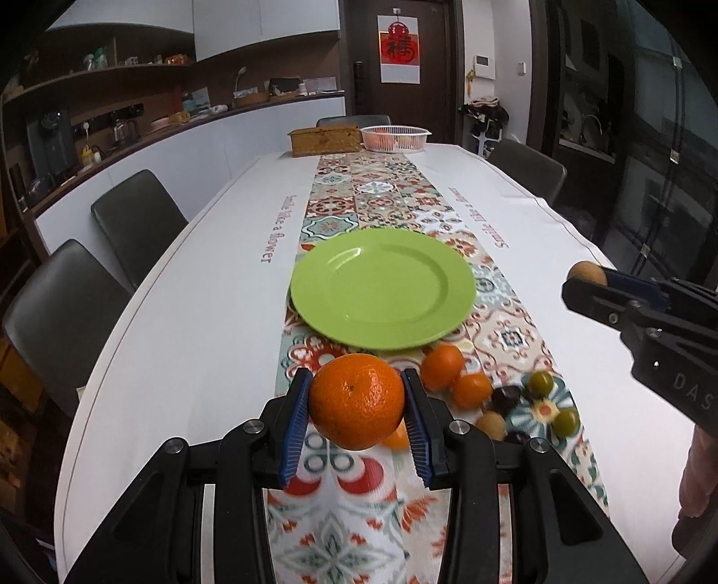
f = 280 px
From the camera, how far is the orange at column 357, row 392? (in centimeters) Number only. 9.1
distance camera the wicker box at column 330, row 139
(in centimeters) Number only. 86.1
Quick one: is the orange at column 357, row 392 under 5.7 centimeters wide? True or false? True
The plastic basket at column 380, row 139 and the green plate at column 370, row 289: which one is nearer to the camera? green plate
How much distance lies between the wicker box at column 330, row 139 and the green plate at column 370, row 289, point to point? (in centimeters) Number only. 79.4
